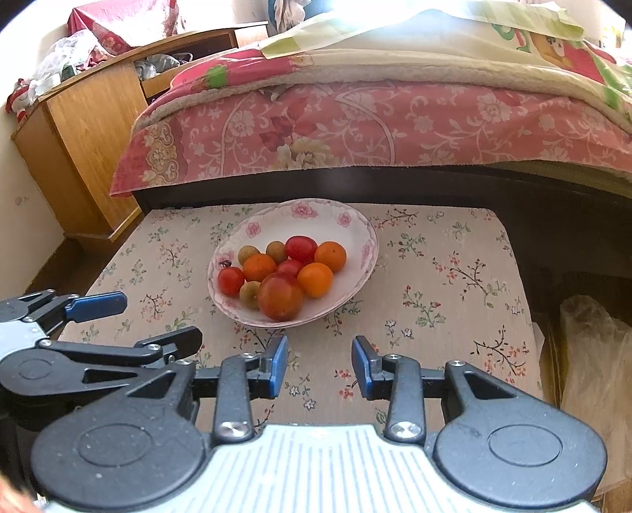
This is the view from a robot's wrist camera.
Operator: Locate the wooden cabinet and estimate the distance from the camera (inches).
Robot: <83, 130>, 22.1 in
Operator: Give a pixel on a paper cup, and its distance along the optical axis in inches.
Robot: Not in view
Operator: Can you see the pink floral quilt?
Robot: Yes
